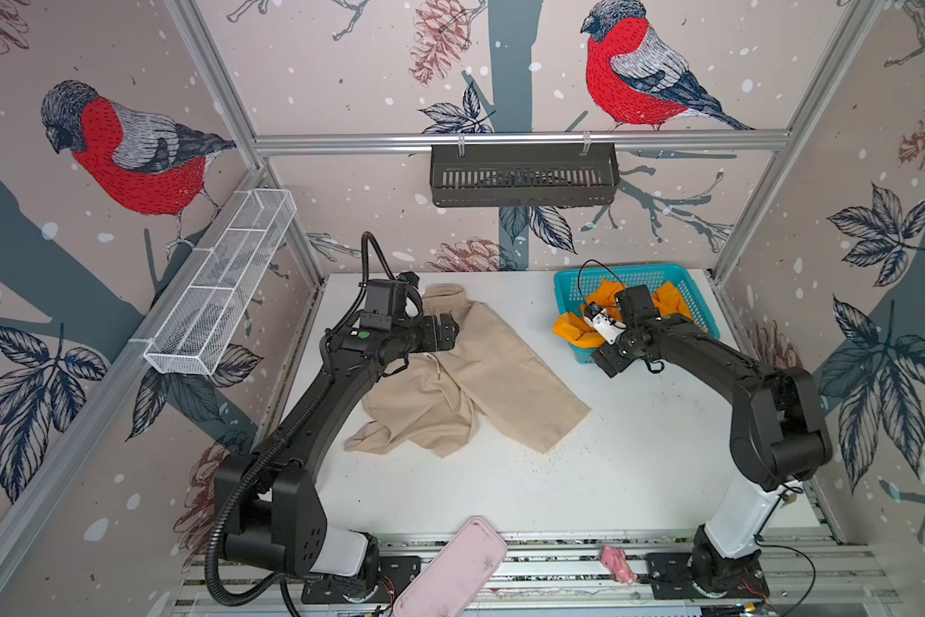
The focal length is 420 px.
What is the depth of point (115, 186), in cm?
63.9
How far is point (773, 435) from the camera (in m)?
0.493
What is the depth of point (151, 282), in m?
0.705
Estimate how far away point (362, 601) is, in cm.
71.2
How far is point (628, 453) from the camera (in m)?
0.891
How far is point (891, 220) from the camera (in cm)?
70.0
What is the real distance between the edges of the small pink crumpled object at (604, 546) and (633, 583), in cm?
7.0
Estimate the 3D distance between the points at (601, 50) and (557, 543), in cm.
96.4
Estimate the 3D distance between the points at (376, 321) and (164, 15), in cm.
65.2
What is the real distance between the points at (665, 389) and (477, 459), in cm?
46.2
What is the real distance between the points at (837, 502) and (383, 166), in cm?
122.1
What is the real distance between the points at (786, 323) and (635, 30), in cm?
71.1
